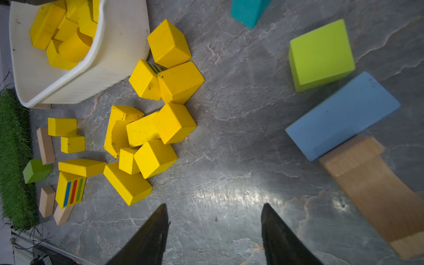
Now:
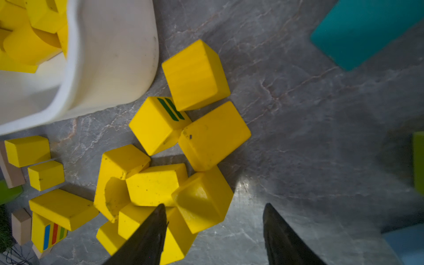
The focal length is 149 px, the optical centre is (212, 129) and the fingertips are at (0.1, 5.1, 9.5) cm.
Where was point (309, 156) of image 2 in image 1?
[238, 86]
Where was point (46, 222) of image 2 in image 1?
[69, 178]
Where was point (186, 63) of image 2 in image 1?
[159, 33]
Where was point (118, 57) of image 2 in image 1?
[123, 35]
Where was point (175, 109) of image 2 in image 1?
[155, 68]
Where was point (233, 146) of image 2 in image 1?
[191, 85]
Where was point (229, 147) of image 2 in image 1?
[187, 85]
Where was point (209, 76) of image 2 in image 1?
[170, 37]
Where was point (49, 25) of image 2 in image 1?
[89, 31]
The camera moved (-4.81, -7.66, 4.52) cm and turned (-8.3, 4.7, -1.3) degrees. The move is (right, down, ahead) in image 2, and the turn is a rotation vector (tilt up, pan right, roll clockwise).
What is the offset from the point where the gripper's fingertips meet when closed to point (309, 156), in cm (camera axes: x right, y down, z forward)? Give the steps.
In image 1: (238, 86)
Lens distortion: small
Corrected for the turn = (238, 86) rotated by (8.3, -4.7, 1.3) degrees = (228, 63)
Disparity in y = 63 - 156 = -93 px
Pixels from centre = 63 - 129 = -66 px
Depth = (focal length * move down - pixels from centre * move ahead) / disparity = (149 * (-7.66) - (-66) * 4.52) / (-93) = (-1141.34 - (-298.32)) / (-93) = -843.02 / (-93) = 9.1 cm
Right of the camera = (x - centre x) * depth / focal length = (309 - 212) * 9.1 / 149 = 5.9 cm
Down from the camera = (y - centre y) * depth / focal length = (156 - 129) * 9.1 / 149 = 1.6 cm
From the fingertips = (right, down, depth) - fingertips = (5.9, 1.6, 9.1) - (0.1, 5.1, 9.5) = (5.8, -3.5, -0.4) cm
Between the fingers? no
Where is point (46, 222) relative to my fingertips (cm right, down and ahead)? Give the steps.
In image 1: (69, 178)
Lens distortion: small
Corrected for the turn = (69, 178) rotated by (8.3, -4.7, 1.3) degrees = (49, 155)
Disparity in y = 155 - 222 = -67 px
Pixels from centre = 155 - 129 = 26 px
Depth = (focal length * move down - pixels from centre * move ahead) / disparity = (149 * (-7.66) - 26 * 4.52) / (-67) = (-1141.34 - 117.52) / (-67) = -1258.86 / (-67) = 18.8 cm
Right of the camera: about -21.0 cm
Down from the camera: about 11.0 cm
From the fingertips = (right, down, depth) - fingertips = (-21.0, 11.0, 18.8) - (0.1, 5.1, 9.5) = (-21.1, 5.9, 9.3) cm
Between the fingers? no
